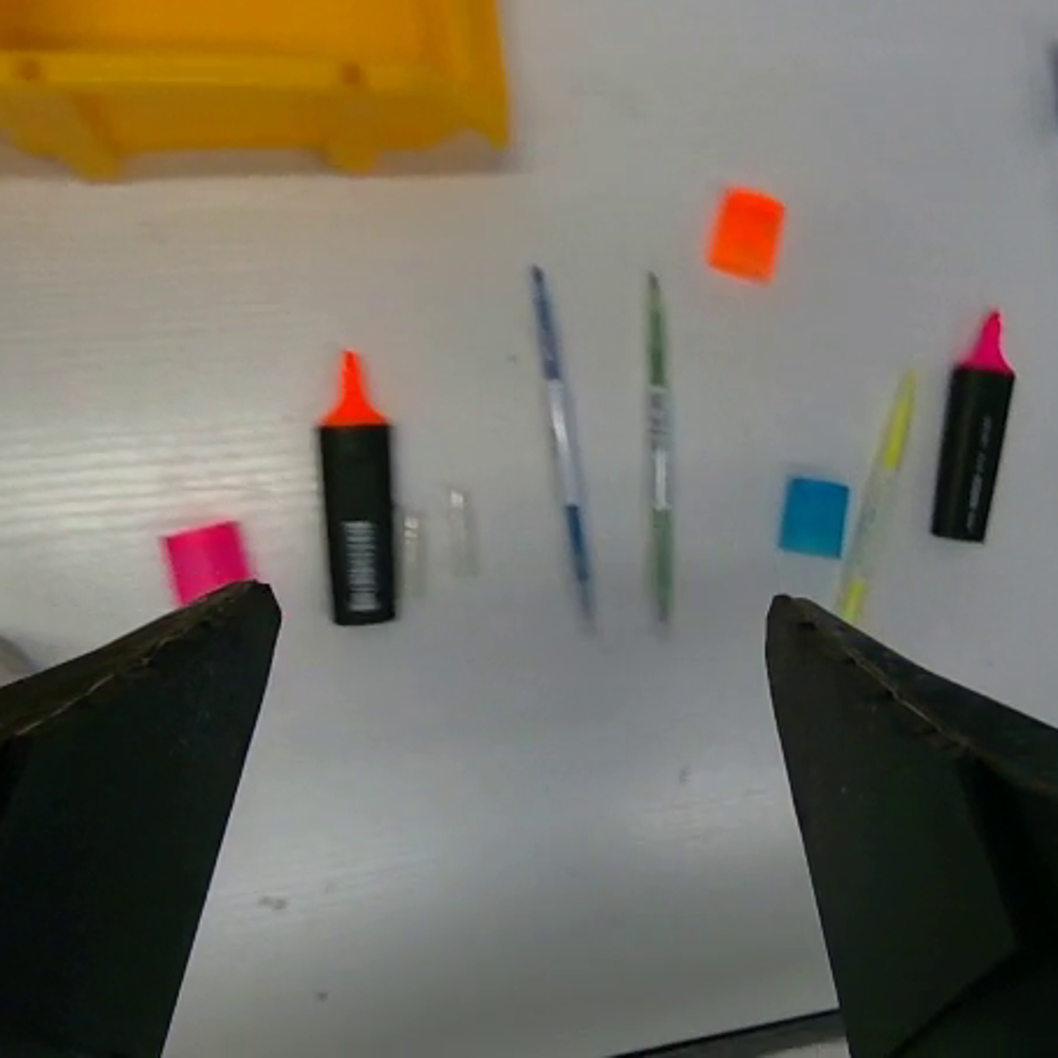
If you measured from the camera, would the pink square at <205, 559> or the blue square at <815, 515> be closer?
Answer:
The pink square is nearer the lens.
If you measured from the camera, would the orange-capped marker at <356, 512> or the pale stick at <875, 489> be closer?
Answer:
The orange-capped marker is nearer the lens.
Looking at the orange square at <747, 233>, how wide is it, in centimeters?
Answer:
2.9 centimeters
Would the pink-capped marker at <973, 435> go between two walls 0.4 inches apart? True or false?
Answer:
False
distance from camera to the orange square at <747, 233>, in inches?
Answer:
About 14.6 inches from the camera.
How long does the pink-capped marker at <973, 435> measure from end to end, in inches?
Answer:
Approximately 3.9 inches.
